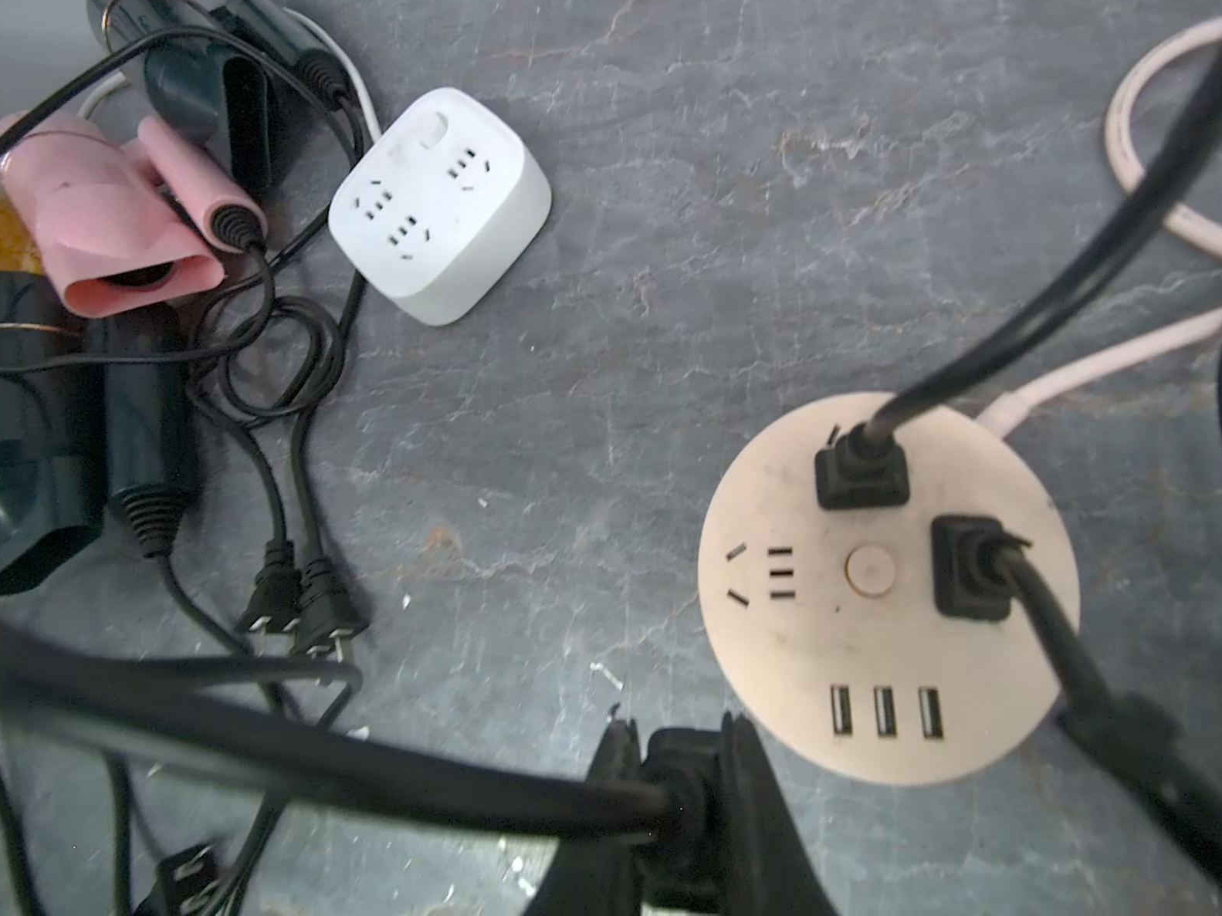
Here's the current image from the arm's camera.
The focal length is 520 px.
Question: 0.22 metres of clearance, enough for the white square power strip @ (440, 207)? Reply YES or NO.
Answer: YES.

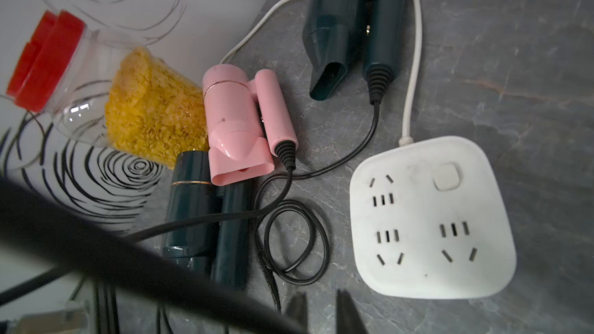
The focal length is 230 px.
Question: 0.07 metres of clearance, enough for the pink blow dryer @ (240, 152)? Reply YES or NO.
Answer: NO.

